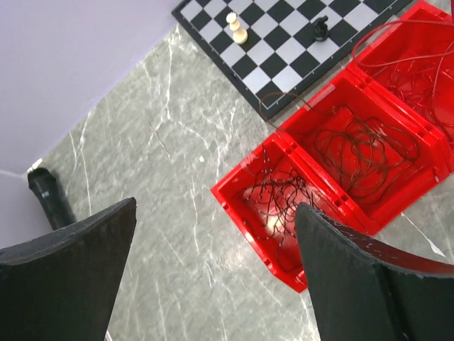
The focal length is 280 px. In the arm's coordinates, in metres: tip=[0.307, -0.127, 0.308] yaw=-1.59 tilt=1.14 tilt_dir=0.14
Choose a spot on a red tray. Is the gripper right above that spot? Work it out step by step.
Red tray: pixel (404, 83)
Where the gripper would land: (288, 226)
Error right in the image ≈ 0.176 m
Error up in the image ≈ 0.200 m
Image right, in the arm's axes = (cos(yaw), sin(yaw)) = (cos(-1.59), sin(-1.59)) = (-0.019, -1.000)
Image up, in the arm's axes = (-sin(yaw), cos(yaw)) = (1.000, -0.019)
Move = error right × image right + error up × image up = 0.176 × (-0.019, -1.000) + 0.200 × (1.000, -0.019) = (0.197, -0.180) m
New position = tip + move = (0.307, -0.127) + (0.197, -0.180) = (0.504, -0.307) m
Distance to move = √(0.197² + (-0.180)²) = 0.267 m
Lined up (within 0.02 m)? 0.267 ≥ 0.02, so no
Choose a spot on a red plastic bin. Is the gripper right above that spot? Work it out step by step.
Red plastic bin: pixel (316, 134)
Where the gripper would land: (288, 226)
Error right in the image ≈ 0.049 m
Error up in the image ≈ 0.138 m
Image right, in the arm's axes = (cos(yaw), sin(yaw)) = (cos(-1.59), sin(-1.59)) = (-0.019, -1.000)
Image up, in the arm's axes = (-sin(yaw), cos(yaw)) = (1.000, -0.019)
Move = error right × image right + error up × image up = 0.049 × (-0.019, -1.000) + 0.138 × (1.000, -0.019) = (0.137, -0.052) m
New position = tip + move = (0.307, -0.127) + (0.137, -0.052) = (0.444, -0.179) m
Distance to move = √(0.137² + (-0.052)²) = 0.147 m
Lined up (within 0.02 m)? 0.147 ≥ 0.02, so no
